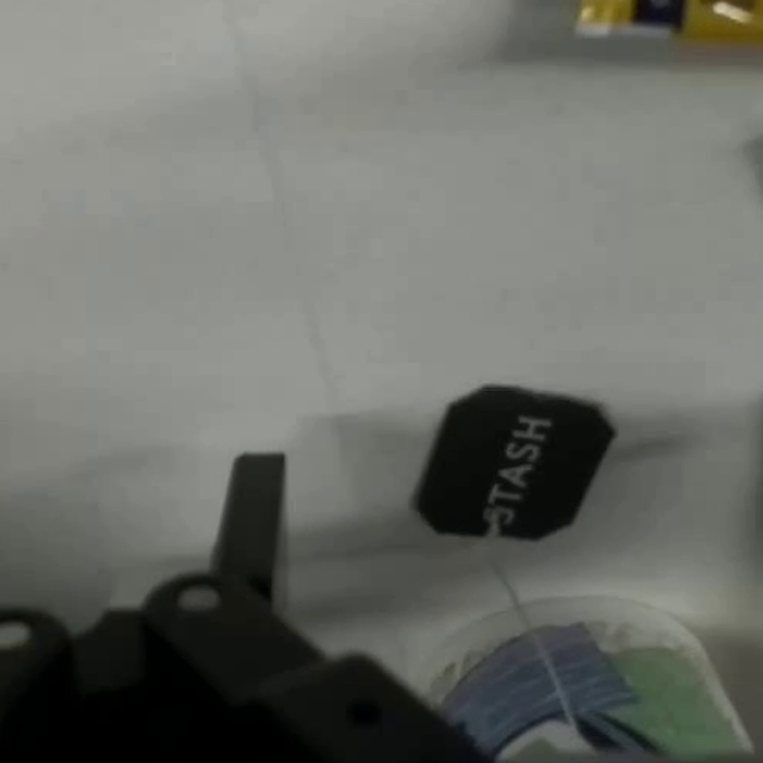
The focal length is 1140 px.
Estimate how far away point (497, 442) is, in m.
0.19
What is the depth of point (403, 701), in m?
0.10
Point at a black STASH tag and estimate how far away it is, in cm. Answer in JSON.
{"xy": [514, 462], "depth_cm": 19.2}
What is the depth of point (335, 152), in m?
0.15
